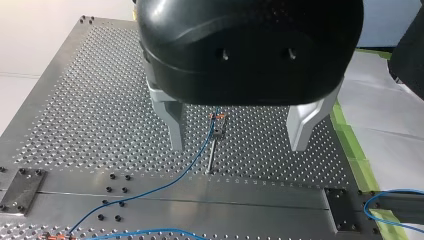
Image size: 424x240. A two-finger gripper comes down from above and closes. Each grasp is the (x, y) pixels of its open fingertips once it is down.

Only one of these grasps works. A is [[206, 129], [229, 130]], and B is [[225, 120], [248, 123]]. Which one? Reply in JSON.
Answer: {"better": "A", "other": "misses"}

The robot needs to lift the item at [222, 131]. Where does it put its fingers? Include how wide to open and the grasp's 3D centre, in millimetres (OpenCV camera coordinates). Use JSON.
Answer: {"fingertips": [[205, 127], [229, 130]], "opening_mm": 47, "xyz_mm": [4, -1, 573]}

